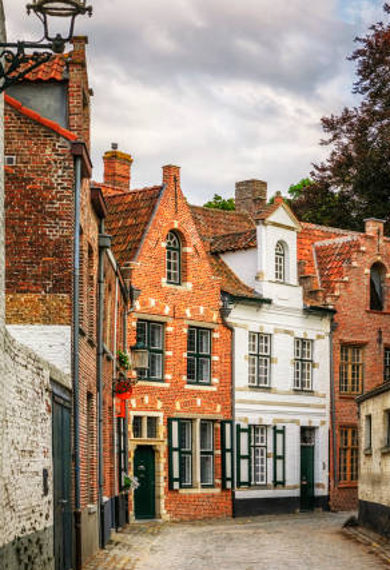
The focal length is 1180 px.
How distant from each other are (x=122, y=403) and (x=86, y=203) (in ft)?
29.7

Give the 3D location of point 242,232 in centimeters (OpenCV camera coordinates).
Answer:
(147, -162, 3654)

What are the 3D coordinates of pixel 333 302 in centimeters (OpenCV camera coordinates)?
(441, 55, 3747)

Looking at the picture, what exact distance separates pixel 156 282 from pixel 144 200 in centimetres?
241

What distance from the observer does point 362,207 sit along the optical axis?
42.5 m

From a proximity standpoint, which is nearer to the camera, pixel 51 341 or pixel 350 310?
pixel 51 341

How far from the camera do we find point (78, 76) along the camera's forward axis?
19574 mm

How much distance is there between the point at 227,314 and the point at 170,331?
2445 mm

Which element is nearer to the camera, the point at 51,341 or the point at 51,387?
the point at 51,387

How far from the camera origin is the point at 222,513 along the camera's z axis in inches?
1299

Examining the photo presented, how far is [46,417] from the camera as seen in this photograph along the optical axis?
14201 mm

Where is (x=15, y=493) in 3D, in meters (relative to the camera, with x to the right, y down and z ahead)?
(-1.76, 2.04, 11.63)

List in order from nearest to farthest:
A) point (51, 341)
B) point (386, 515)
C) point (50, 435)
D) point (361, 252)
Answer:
point (50, 435) → point (51, 341) → point (386, 515) → point (361, 252)

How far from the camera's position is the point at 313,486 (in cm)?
3626

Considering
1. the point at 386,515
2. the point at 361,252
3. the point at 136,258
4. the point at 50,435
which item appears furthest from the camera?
the point at 361,252

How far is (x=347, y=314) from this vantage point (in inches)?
1490

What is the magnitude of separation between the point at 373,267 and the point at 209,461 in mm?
9782

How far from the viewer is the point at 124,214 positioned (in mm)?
32491

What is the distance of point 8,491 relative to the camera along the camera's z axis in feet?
36.6

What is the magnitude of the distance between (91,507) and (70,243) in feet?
15.0

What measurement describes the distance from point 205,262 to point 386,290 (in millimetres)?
8227

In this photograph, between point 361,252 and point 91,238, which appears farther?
point 361,252

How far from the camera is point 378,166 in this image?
40.8 metres
